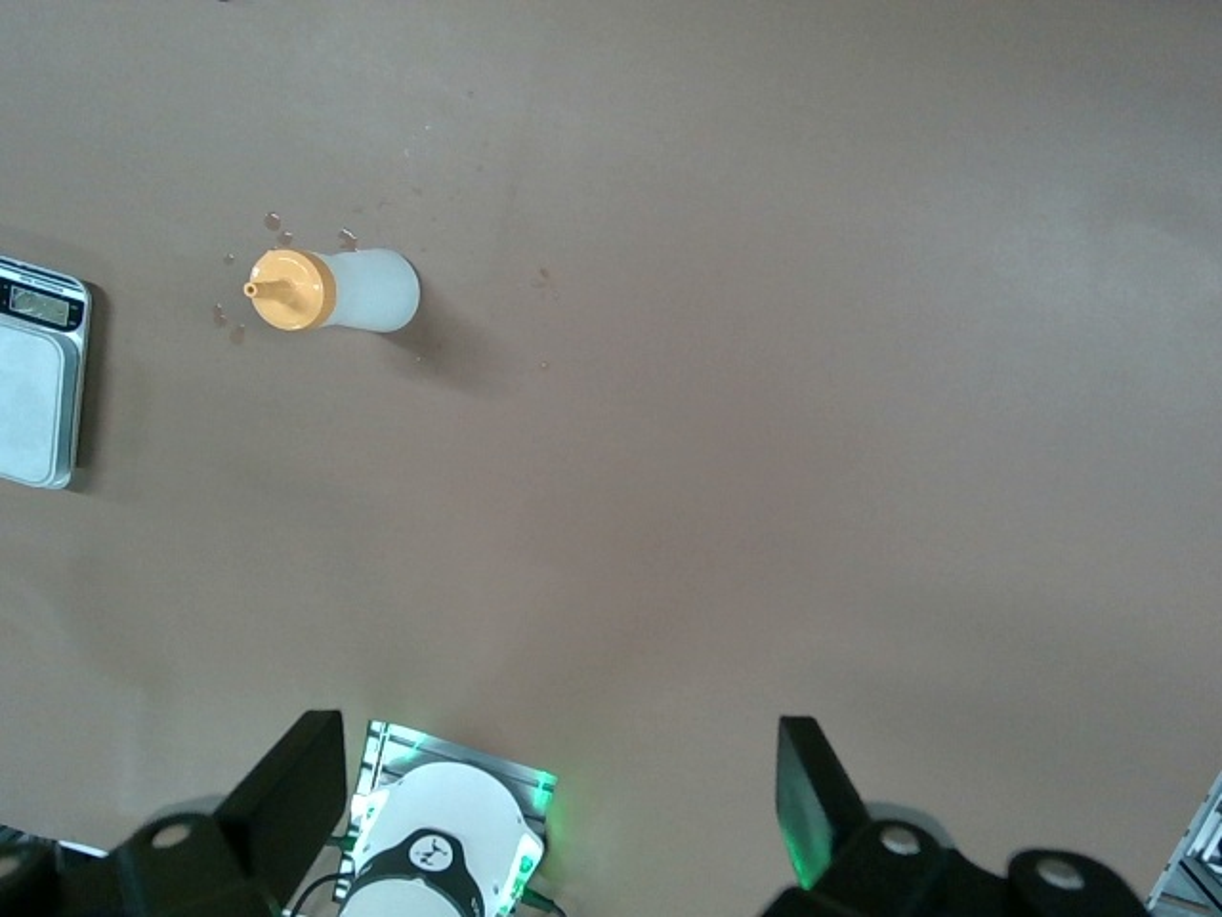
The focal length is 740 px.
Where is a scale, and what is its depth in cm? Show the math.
Pixel: (44, 304)
Opposite edges: (44, 270), (44, 488)
Size in pixels = 488 − 270 = 218 px
True size ≈ 19.9 cm
Depth = focal length × true size / size in pixels = 740 × 19.9 / 218 = 67.6 cm
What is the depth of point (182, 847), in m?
0.102
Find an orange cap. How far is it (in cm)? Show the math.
Pixel: (291, 287)
Opposite edges: (261, 257), (323, 320)
Size in pixels = √((323 − 261)² + (320 − 257)²) = 88 px
True size ≈ 5.6 cm
Depth = focal length × true size / size in pixels = 740 × 5.6 / 88 = 47.1 cm
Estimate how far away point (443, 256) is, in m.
0.635
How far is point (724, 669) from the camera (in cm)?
69.5
